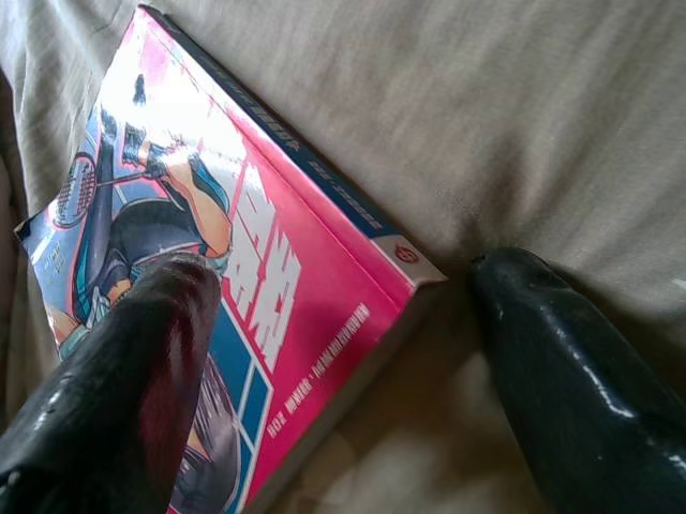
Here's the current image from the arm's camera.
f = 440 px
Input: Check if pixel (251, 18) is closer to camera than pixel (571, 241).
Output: nope
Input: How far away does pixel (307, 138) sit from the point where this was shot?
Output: 13.2 cm
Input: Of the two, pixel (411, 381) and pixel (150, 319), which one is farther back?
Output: pixel (411, 381)
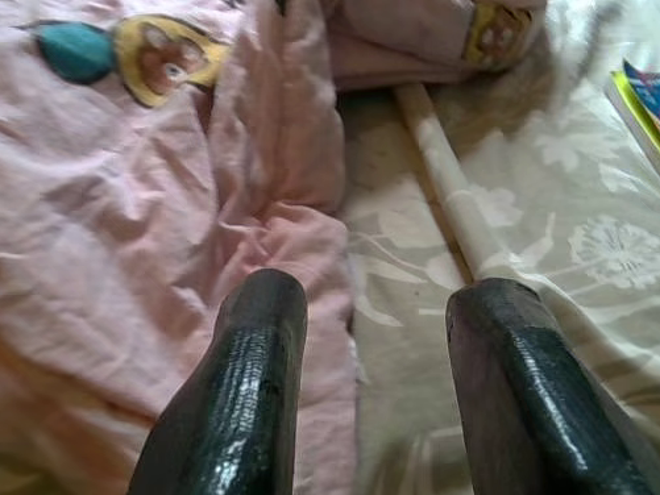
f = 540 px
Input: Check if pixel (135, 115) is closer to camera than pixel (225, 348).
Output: nope
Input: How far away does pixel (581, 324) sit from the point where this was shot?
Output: 28.1 cm
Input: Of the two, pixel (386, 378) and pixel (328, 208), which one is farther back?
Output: pixel (328, 208)
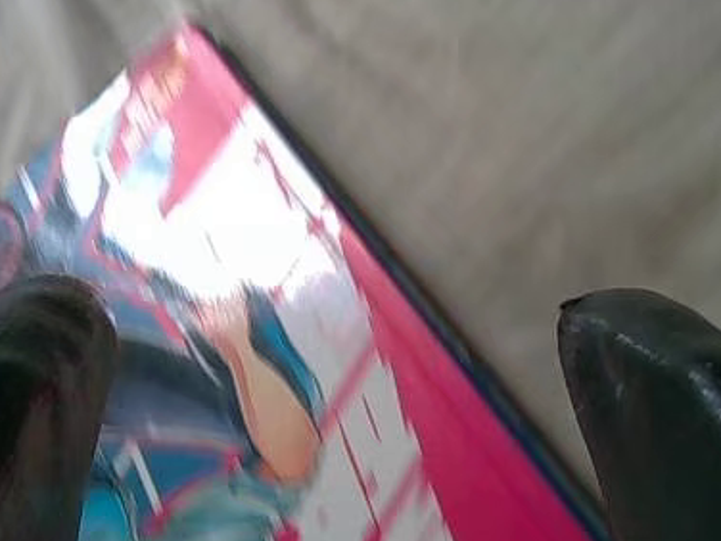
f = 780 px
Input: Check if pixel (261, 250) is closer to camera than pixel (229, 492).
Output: nope
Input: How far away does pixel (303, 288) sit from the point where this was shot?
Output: 16.8 cm
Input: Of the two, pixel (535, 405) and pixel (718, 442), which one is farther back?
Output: pixel (535, 405)
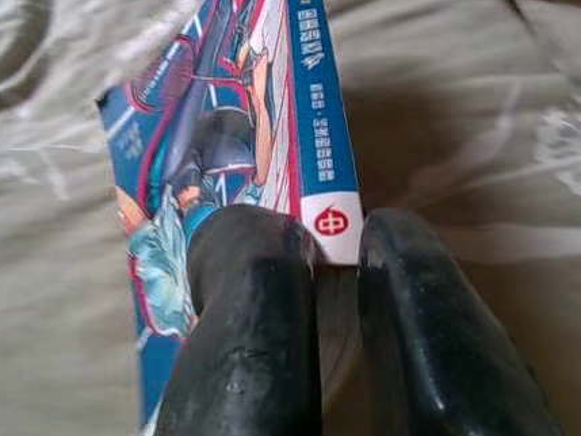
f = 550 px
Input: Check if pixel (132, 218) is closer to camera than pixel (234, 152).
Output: nope
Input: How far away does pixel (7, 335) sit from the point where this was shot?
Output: 25.2 cm
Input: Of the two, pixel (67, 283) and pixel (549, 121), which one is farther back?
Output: pixel (67, 283)
